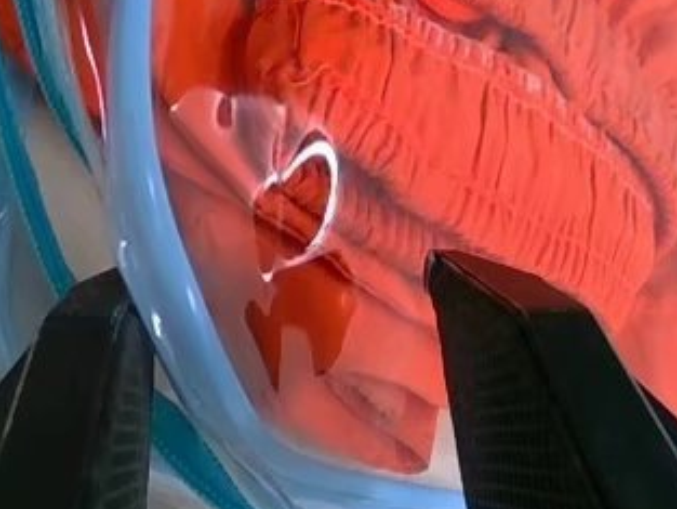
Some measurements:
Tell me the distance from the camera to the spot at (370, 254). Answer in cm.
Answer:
12.4
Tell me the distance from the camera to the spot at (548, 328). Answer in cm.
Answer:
7.6
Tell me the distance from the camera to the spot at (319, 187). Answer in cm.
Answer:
11.9
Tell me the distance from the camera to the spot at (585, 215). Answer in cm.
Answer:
14.9
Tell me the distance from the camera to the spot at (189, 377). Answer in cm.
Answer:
9.4
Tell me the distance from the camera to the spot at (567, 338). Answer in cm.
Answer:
7.5
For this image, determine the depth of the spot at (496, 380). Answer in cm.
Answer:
8.3
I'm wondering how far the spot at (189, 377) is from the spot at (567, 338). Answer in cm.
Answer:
4.1
